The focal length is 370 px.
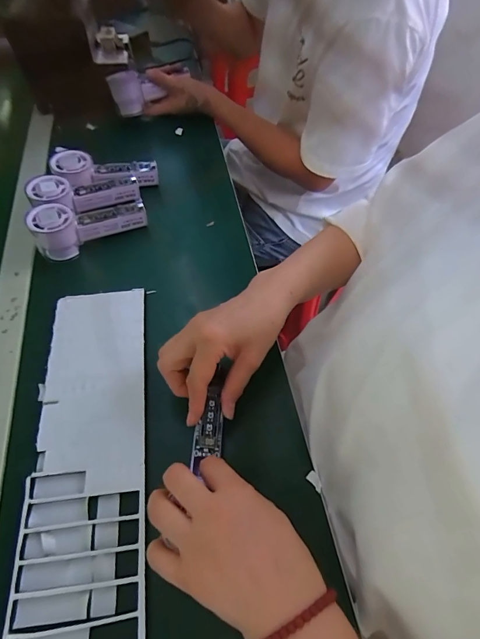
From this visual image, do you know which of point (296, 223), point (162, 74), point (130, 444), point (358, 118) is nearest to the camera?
point (130, 444)

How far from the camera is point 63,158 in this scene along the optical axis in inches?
20.89

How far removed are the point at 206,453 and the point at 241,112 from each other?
2.069 feet

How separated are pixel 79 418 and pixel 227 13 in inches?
34.86

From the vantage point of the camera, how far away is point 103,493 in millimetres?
342

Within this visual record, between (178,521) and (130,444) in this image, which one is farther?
(130,444)

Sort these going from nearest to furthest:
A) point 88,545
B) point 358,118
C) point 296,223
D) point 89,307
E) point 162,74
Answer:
1. point 88,545
2. point 89,307
3. point 358,118
4. point 162,74
5. point 296,223

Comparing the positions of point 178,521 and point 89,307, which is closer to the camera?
point 178,521

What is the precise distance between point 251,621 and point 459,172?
33.8 cm

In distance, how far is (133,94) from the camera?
2.127 feet

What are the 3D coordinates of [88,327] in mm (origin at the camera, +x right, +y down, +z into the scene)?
(-181, 10, 438)

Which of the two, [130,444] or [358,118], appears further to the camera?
[358,118]

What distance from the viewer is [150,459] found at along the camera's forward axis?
0.365m

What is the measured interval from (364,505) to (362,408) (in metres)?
0.070

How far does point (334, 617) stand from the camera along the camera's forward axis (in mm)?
230

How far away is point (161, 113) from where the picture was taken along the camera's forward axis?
68.9 centimetres

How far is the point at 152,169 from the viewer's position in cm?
56.9

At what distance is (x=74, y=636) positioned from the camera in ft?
0.942

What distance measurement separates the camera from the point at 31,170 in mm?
821

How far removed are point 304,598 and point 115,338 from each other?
0.315 m

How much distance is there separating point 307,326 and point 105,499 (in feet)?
0.908

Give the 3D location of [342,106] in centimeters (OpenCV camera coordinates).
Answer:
(14.7, -30.5, 52.2)

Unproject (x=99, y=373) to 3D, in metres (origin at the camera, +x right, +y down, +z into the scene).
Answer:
(-0.157, 0.061, 0.407)
